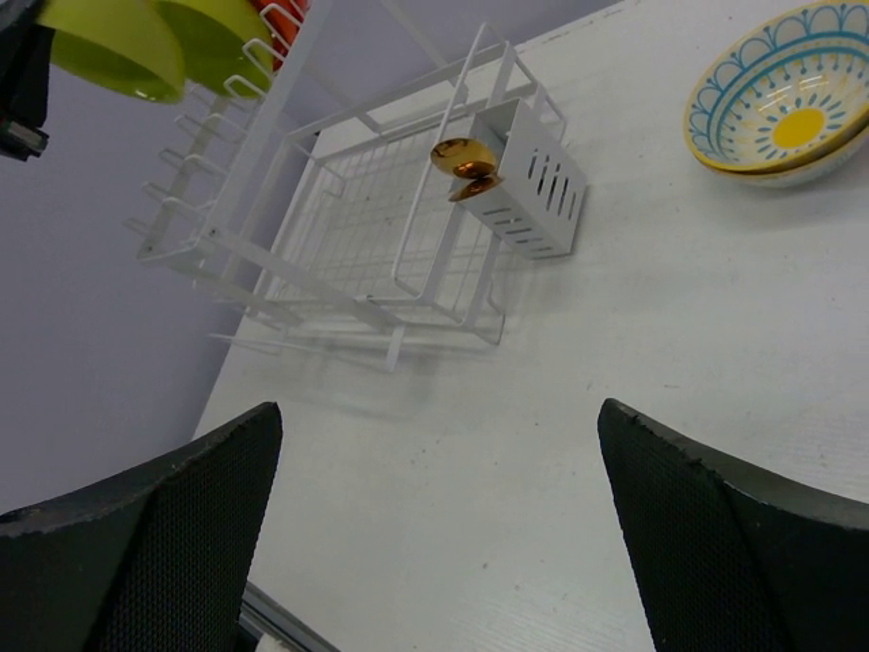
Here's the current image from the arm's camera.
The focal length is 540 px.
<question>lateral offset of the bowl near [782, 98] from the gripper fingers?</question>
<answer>9.5 in right</answer>
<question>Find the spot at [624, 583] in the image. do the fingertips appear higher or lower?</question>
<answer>higher</answer>
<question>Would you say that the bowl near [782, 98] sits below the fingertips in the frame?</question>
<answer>no</answer>
